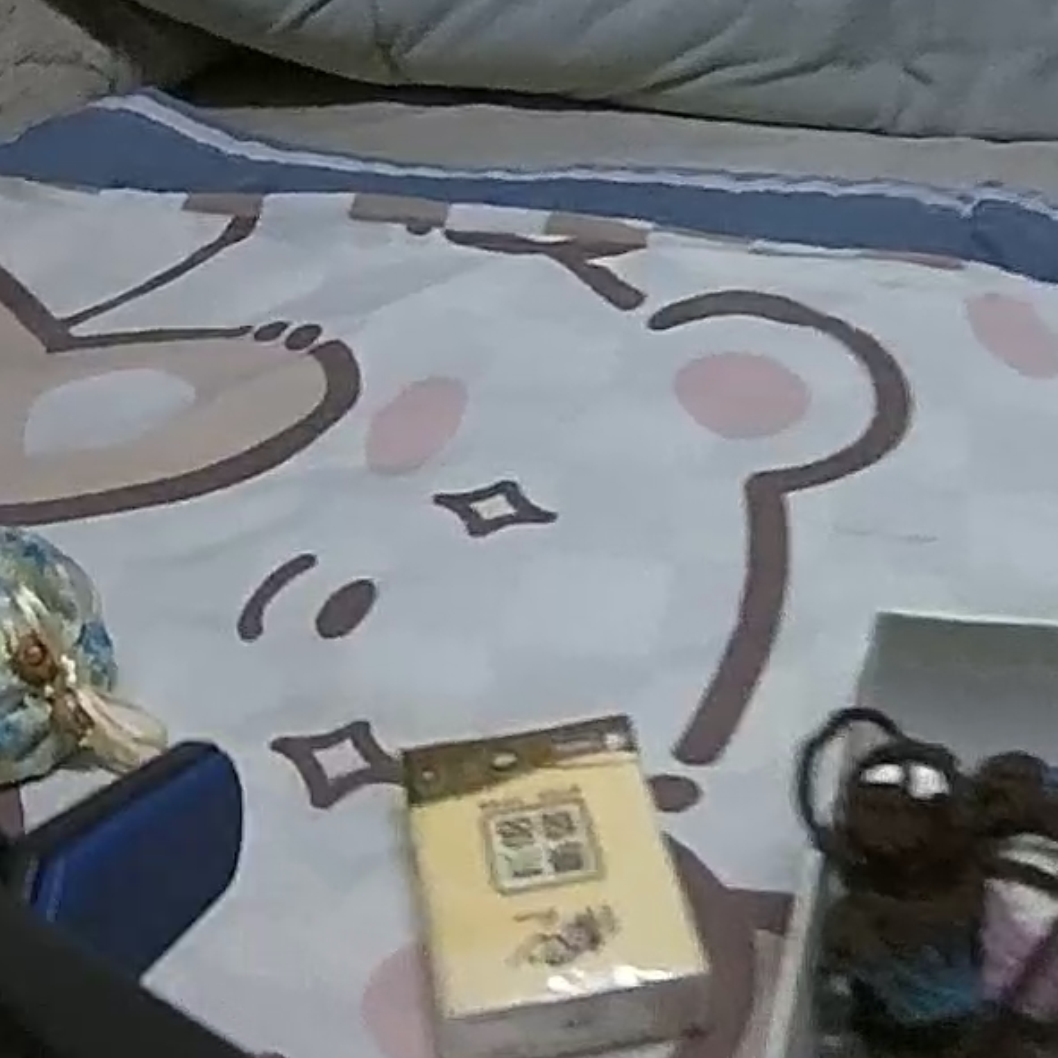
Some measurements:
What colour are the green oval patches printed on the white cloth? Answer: They're pink, not green.
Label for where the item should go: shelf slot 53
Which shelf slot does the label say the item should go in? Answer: Slot 53
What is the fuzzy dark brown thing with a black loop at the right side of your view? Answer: It looks like a fuzzy dark brown trinket or hair tie with a black loop, though the blur makes it hard to be sure.
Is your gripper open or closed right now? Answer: I can't tell, because the gripper's jaws aren't clearly visible in this view.
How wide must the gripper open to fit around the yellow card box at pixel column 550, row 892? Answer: 5.4 centimetres
